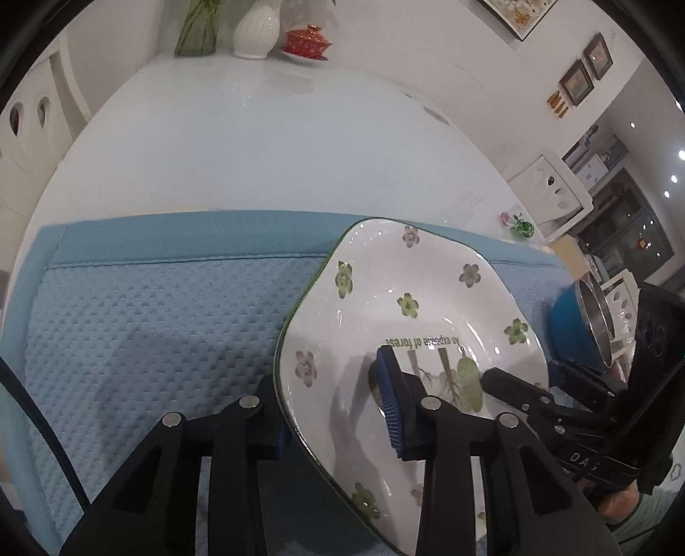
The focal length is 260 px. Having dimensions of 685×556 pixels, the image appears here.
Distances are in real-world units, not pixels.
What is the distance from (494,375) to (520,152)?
1.25m

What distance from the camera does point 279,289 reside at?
13.4 centimetres

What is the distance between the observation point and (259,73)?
0.32m

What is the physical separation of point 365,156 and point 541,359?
0.26 m

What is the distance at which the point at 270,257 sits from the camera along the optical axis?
0.465 feet

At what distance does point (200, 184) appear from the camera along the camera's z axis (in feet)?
0.53

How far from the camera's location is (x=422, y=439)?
6.6 centimetres

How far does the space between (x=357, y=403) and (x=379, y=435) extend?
0.02m

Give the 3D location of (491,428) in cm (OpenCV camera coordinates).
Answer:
(4.8, 4.6, 6.5)

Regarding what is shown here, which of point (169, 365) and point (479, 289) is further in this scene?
point (479, 289)

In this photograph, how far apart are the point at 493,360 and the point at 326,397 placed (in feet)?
0.42

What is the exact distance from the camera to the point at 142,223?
117 mm

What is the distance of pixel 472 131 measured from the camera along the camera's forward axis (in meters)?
0.80

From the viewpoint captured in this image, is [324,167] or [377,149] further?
[377,149]

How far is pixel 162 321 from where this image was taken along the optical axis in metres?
0.10

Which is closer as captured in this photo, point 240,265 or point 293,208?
point 240,265

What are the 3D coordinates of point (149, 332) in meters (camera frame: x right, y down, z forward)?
(-0.087, 0.021, 0.096)

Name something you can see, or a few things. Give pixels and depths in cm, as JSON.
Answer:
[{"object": "blue mat", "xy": [150, 325], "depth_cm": 9.8}, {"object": "white squarish plate", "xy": [411, 300], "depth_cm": 15.7}, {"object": "glossy white round table", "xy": [257, 141], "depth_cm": 20.8}]
